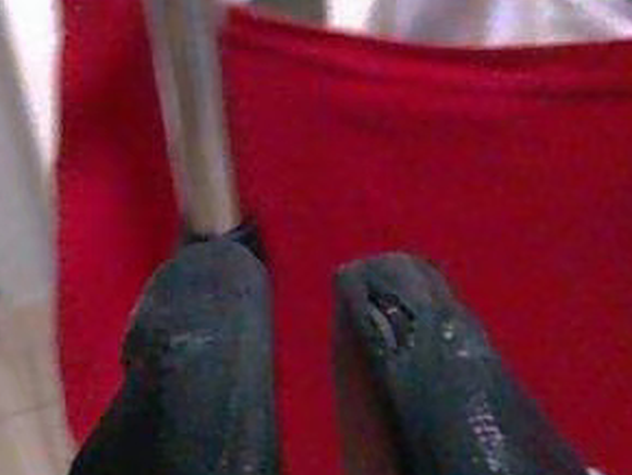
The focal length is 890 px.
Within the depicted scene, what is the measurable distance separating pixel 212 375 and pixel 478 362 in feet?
0.069

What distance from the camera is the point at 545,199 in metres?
0.280

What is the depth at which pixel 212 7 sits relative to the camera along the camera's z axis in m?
0.215

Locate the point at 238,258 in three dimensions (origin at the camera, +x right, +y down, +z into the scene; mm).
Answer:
(-7, 2, 84)

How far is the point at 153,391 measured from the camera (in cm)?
6.8

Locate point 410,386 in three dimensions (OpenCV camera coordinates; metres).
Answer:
(0.007, 0.012, 0.070)

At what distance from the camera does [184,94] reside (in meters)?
0.225

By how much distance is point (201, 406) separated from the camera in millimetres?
65

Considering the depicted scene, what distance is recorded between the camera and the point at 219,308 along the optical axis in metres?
0.076

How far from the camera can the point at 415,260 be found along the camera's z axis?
8.6 centimetres

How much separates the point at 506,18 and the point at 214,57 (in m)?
0.182

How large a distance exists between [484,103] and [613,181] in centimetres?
4.4

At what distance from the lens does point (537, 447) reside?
66mm

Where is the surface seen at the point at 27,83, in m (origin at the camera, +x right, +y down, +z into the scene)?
(-0.256, -0.136, 0.764)

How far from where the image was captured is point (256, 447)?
64 millimetres
